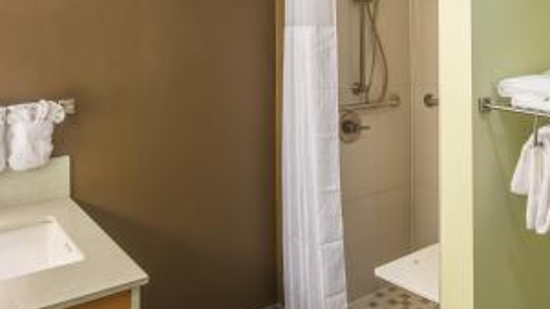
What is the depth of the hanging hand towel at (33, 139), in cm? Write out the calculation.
Edges: (36, 101), (36, 168)
True size ≈ 23.6 cm
Apparent size = 168 - 101 = 67 px
Focal length ≈ 530 px
Distance from the camera = focal length · true size / apparent size = 530 · 23.6 / 67 = 186.7 cm
